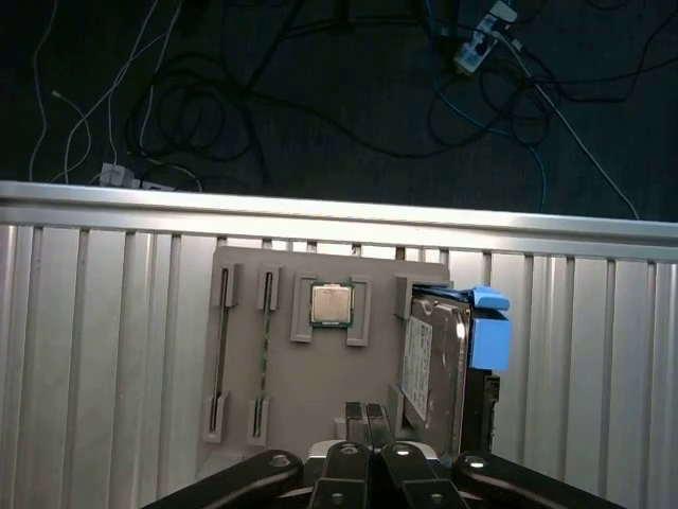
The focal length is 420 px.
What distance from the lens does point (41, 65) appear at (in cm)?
120.1

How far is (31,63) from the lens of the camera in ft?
3.941

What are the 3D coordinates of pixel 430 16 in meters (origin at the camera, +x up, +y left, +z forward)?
(0.721, -0.272, 1.232)

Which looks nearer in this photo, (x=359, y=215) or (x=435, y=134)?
(x=359, y=215)

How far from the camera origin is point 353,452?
0.116m

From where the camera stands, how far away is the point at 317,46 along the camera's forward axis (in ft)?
3.992

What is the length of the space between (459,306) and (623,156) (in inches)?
52.41

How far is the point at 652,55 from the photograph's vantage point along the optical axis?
49.50 inches

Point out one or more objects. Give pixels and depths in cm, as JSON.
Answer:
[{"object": "light-blue carrier rail", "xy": [487, 331], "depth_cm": 21.6}, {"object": "grey parts tray", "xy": [244, 361], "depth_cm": 35.9}, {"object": "processor chip", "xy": [329, 306], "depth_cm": 35.2}, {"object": "disk", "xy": [427, 365], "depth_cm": 27.3}]

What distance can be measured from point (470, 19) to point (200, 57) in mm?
803

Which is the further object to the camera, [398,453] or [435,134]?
[435,134]

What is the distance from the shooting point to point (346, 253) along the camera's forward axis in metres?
0.373

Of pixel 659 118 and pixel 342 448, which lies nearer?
pixel 342 448

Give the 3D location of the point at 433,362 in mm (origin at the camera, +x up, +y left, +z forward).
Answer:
(-64, -59, 260)

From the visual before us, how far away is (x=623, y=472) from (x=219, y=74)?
1259 millimetres

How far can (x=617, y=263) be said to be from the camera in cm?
38.5

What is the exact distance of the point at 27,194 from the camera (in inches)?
14.21

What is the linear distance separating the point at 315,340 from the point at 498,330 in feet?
0.592
